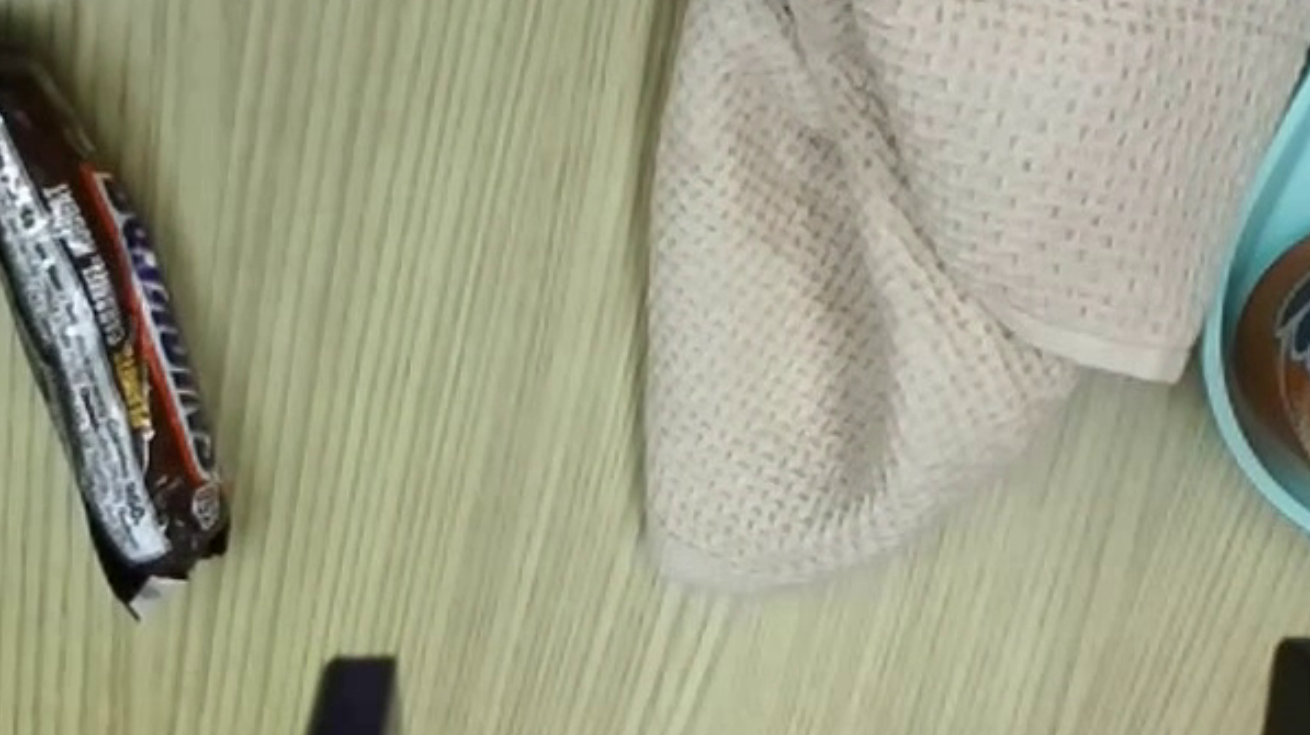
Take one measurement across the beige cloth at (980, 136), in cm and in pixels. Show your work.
True size ≈ 11.7 cm
Endpoints: (689, 11), (1229, 244)
Apparent size = sqrt((1229 - 689)^2 + (244 - 11)^2) = 588 px
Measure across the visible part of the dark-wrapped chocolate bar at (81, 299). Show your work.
True size ≈ 3.3 cm
Endpoints: (17, 323), (159, 271)
Apparent size = sqrt((159 - 17)^2 + (323 - 271)^2) = 151 px
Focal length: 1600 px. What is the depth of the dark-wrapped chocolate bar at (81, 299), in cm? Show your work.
Distance = focal length * true size / apparent size = 1600 * 3.3 / 151 = 35.0 cm
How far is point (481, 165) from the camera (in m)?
0.365
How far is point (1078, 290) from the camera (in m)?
0.315
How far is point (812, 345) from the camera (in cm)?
36.1
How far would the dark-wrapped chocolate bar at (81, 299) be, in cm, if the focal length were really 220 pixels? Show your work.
Distance = focal length * true size / apparent size = 220 * 3.3 / 151 = 4.8 cm
